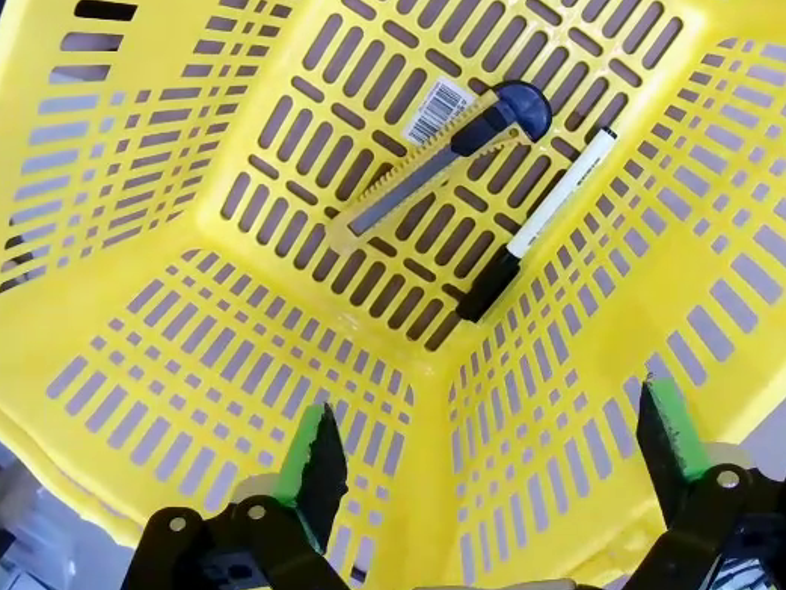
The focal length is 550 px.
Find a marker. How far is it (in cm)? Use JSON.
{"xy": [503, 269], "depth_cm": 31.0}
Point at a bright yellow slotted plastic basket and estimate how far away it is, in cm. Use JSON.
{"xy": [221, 50], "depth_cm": 22.5}
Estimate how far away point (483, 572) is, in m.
0.194
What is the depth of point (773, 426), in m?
0.365
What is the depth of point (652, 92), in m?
0.281
